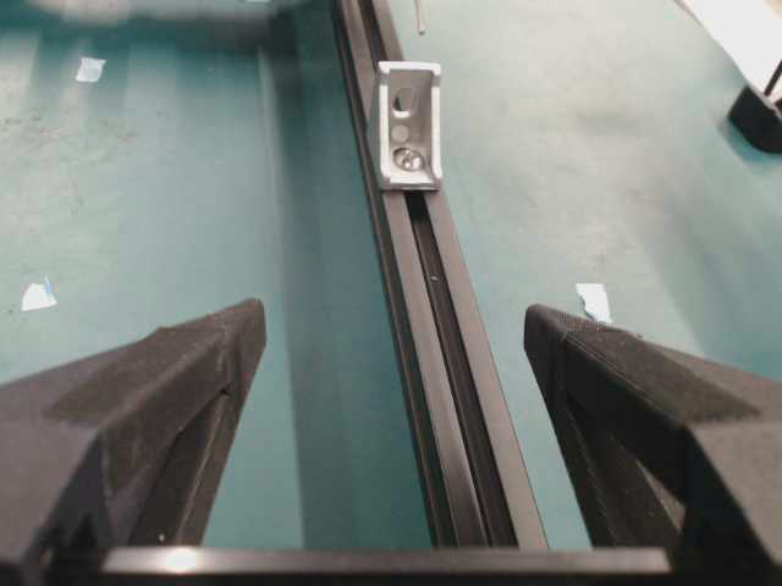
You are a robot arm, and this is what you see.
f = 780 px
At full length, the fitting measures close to 1.5 inches.
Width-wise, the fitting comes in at 0.8 inches.
